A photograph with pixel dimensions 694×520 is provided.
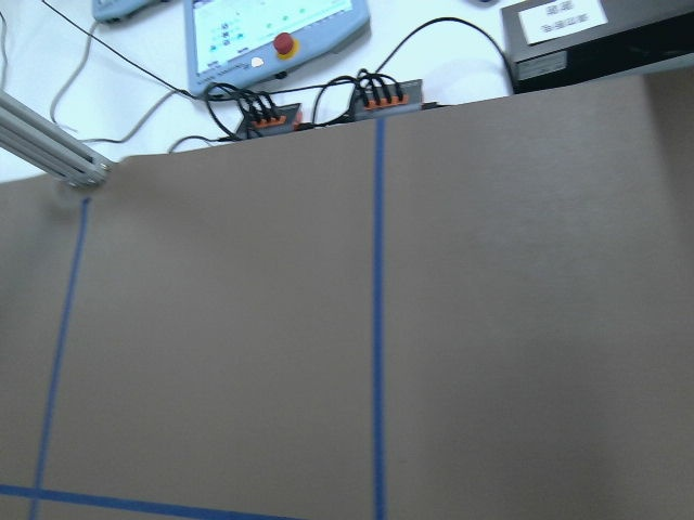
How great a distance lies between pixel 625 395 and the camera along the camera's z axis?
380 millimetres

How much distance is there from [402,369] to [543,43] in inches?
15.16

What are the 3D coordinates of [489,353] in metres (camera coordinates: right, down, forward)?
(0.122, 0.082, 0.427)

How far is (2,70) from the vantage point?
1094 mm

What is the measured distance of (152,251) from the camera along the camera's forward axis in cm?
61.1

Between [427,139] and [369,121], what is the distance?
7.4 cm

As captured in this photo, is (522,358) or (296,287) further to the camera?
(296,287)

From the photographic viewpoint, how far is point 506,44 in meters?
0.58

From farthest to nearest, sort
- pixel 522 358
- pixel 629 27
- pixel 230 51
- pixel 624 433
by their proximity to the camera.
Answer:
pixel 230 51
pixel 629 27
pixel 522 358
pixel 624 433

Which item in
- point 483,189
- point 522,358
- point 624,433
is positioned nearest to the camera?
point 624,433

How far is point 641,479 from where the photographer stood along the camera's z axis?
0.36 m

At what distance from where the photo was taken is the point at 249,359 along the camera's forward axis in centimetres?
51.4

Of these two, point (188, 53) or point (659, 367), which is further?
point (188, 53)

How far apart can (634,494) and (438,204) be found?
284 millimetres

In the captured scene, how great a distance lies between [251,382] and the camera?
1.656 feet

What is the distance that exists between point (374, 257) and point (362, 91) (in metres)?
0.24

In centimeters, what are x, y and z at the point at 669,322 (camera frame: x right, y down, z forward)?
(24.8, 4.9, 38.4)

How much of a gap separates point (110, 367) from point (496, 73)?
58.6 cm

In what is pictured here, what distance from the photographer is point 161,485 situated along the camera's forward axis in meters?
0.51

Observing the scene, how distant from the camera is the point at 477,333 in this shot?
436 mm

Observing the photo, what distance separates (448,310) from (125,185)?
459mm

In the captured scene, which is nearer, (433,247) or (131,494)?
(433,247)

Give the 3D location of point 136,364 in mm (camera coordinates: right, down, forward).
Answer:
(-239, 121, 567)
